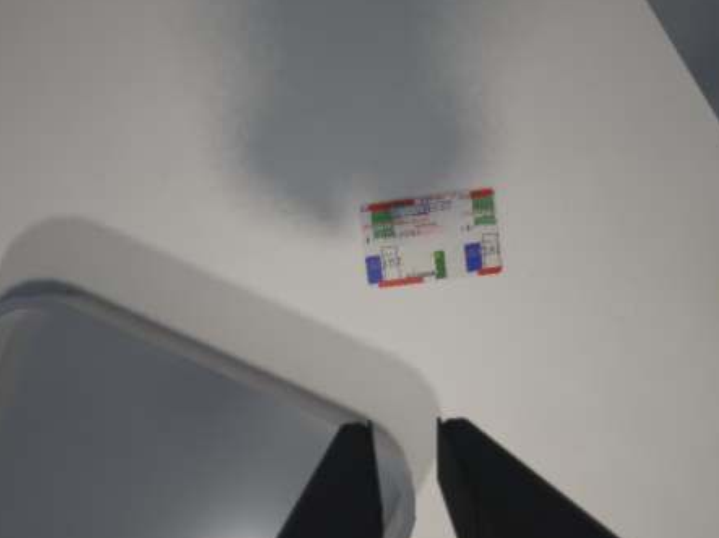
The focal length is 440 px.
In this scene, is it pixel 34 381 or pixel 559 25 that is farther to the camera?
pixel 34 381

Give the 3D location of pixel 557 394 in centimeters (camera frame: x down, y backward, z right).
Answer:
(8.3, -28.6, 13.0)

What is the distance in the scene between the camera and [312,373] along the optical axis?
289 mm

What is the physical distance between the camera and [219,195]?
28.2 cm

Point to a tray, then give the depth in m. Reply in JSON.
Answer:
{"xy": [124, 456], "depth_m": 0.293}

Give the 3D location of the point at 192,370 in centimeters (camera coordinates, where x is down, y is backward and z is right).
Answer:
(6.2, -26.2, -10.1)

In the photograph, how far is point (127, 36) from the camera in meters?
0.276

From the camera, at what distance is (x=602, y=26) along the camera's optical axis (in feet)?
0.881

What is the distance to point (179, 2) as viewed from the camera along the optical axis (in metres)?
0.273

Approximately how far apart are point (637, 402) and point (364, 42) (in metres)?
0.289

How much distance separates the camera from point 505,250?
0.280 m

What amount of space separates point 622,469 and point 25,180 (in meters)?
0.437

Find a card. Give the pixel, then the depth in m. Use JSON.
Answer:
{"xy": [430, 239], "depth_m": 0.280}

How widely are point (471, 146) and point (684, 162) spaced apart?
0.428ft

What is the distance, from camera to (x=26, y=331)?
0.946ft

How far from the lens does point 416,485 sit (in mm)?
293

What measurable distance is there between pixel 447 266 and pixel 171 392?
202 mm
